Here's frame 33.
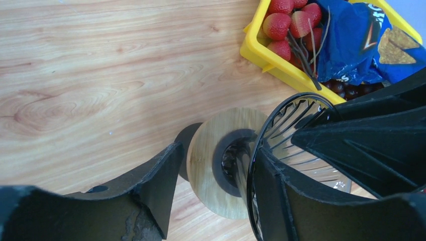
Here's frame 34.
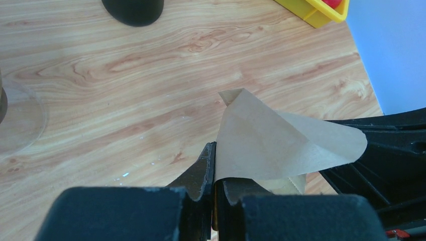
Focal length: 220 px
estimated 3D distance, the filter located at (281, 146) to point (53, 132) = 287 mm.
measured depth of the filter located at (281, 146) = 111 mm.
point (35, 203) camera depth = 254 mm.
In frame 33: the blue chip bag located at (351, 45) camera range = 315 mm.
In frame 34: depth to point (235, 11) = 406 mm.
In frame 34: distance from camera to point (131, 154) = 302 mm.
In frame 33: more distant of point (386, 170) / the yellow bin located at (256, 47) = The yellow bin located at (256, 47).
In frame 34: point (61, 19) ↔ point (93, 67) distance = 75 mm.
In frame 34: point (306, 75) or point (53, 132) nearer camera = Point (53, 132).
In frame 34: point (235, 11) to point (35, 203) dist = 423 mm.
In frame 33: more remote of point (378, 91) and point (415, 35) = Point (415, 35).
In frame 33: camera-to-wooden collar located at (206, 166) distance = 181 mm.
